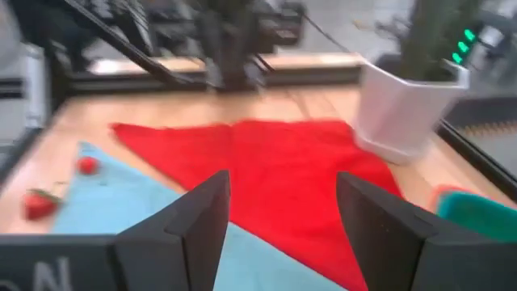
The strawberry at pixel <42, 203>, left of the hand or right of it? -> left
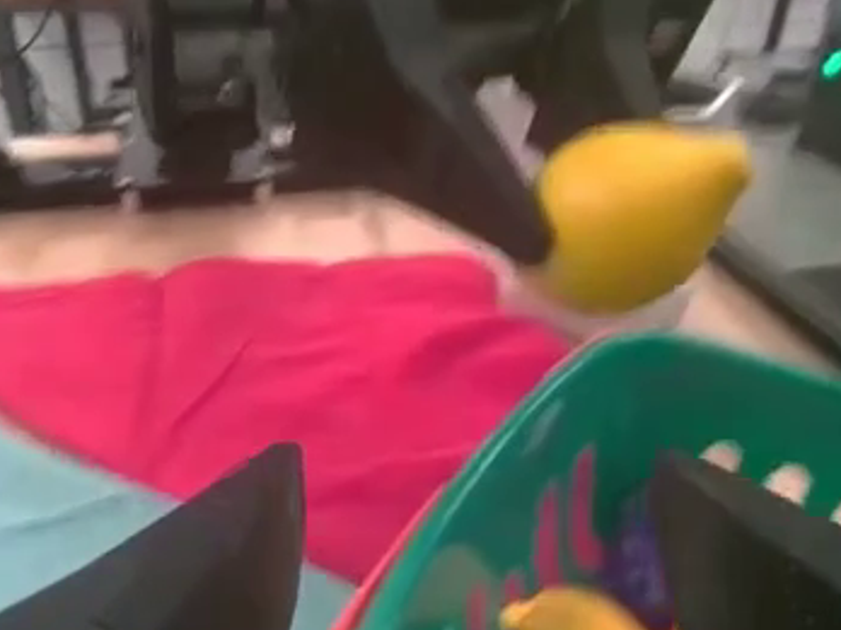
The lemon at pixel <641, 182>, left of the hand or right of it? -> right
